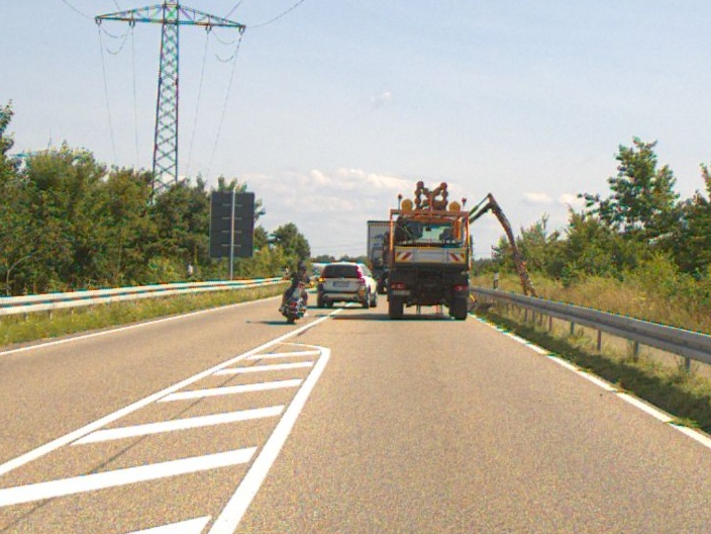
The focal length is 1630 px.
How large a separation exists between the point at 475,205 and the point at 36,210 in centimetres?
2280

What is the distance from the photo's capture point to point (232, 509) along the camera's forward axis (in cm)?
1020

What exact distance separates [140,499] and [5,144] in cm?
4757

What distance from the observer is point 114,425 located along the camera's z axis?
49.5ft

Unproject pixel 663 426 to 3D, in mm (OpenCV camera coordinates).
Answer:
(2928, 1442, 15469)

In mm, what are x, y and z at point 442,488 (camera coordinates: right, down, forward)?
(596, 1440, 11107)

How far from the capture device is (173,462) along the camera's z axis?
40.6ft

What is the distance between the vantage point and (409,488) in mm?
11111

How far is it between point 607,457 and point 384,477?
7.45 ft

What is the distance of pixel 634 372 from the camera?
21.5 meters

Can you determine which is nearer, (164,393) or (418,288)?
(164,393)

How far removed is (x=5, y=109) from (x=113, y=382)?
37286mm

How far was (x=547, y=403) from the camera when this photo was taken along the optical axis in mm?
17959

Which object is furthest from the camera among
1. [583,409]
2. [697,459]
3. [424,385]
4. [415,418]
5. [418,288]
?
[418,288]

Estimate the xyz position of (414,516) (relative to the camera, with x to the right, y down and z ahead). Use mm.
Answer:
(364, 1452, 9975)

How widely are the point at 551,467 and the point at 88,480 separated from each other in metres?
3.50

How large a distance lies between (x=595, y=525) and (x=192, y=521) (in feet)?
7.83

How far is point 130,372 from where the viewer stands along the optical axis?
72.4 feet

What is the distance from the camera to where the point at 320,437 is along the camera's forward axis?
47.2 feet

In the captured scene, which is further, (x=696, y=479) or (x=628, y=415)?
(x=628, y=415)

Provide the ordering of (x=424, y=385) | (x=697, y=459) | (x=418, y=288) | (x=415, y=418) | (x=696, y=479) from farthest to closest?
(x=418, y=288)
(x=424, y=385)
(x=415, y=418)
(x=697, y=459)
(x=696, y=479)

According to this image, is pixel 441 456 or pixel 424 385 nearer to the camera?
pixel 441 456

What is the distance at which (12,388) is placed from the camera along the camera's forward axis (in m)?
19.0
